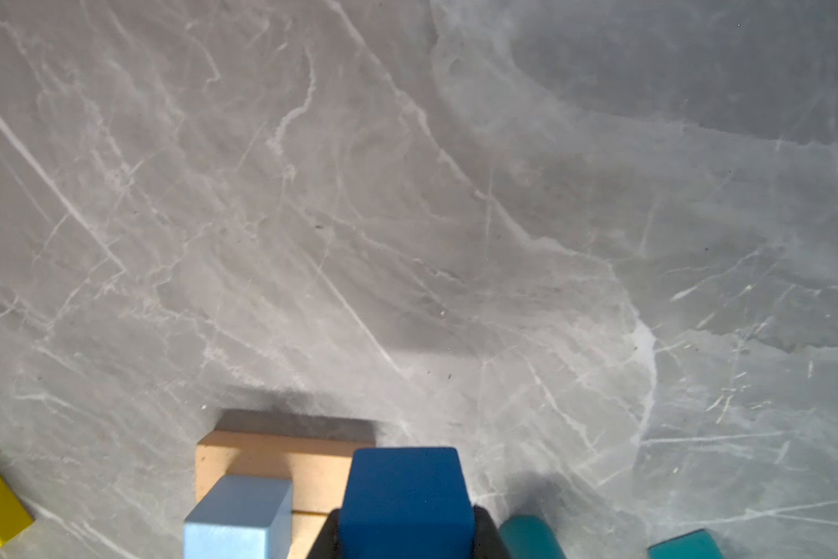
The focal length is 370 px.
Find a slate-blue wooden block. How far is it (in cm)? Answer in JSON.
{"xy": [407, 527], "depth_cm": 8.3}
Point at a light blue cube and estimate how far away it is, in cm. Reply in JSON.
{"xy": [238, 527], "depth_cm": 12.9}
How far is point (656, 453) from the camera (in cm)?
17.2
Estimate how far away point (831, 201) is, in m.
0.158
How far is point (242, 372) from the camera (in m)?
0.168
